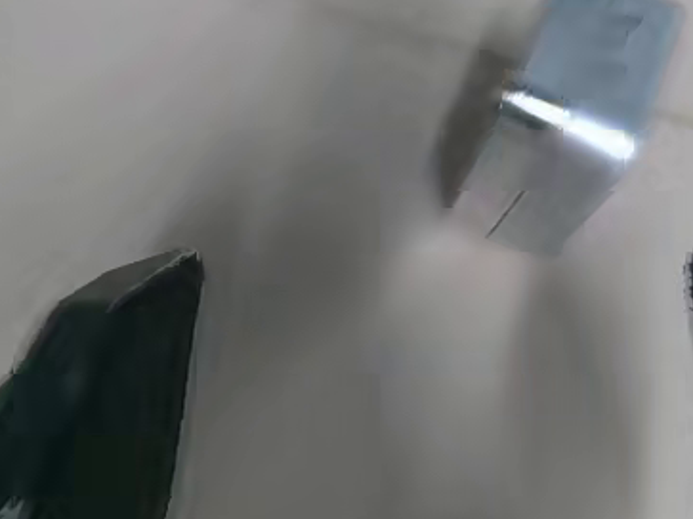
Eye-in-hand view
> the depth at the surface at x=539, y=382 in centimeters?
Roughly 13.0 cm from the viewpoint.
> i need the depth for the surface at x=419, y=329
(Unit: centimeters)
It's 13.4 cm away.
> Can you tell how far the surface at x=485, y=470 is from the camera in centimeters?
Roughly 12.0 cm from the viewpoint.
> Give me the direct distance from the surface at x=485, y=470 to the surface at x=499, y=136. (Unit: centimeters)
Best guess: 5.3 cm.
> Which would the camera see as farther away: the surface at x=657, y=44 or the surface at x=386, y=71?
I'd go with the surface at x=386, y=71.
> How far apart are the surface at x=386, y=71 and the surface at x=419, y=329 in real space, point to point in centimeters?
Roughly 6.2 cm.
